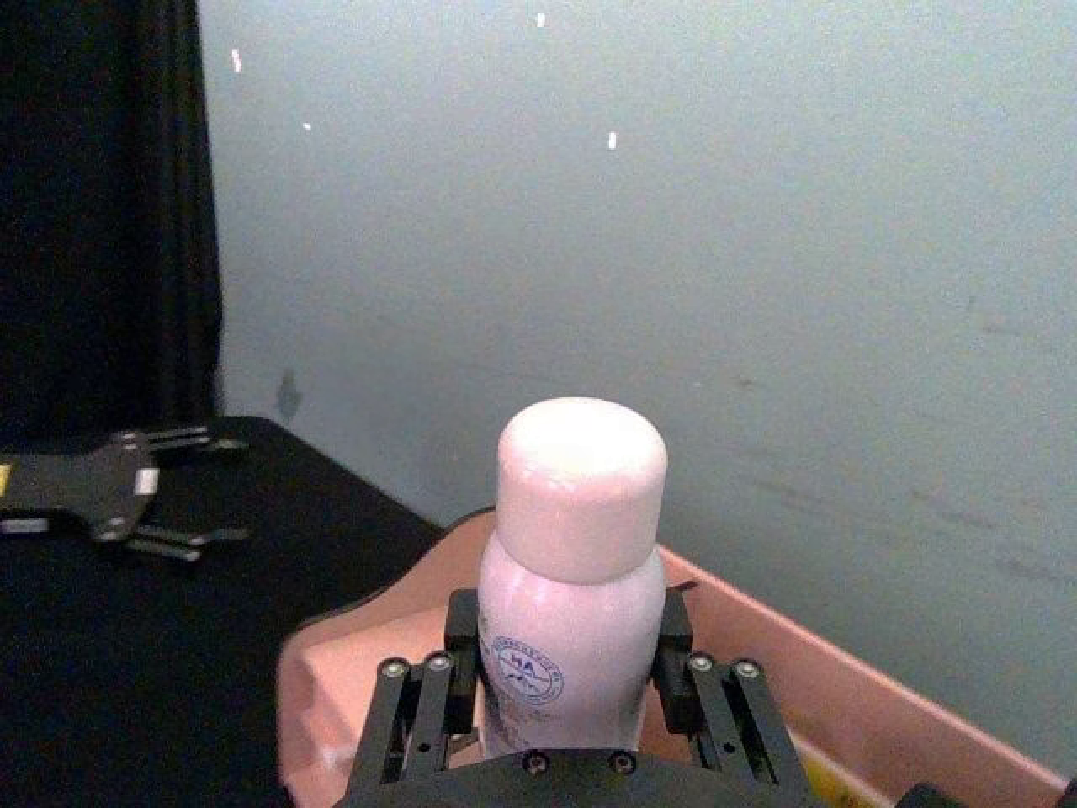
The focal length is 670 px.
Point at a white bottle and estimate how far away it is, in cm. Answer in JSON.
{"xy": [569, 576], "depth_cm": 12.3}
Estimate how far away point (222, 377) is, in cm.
101.3
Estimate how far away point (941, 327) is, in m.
0.332
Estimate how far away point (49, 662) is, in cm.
42.2
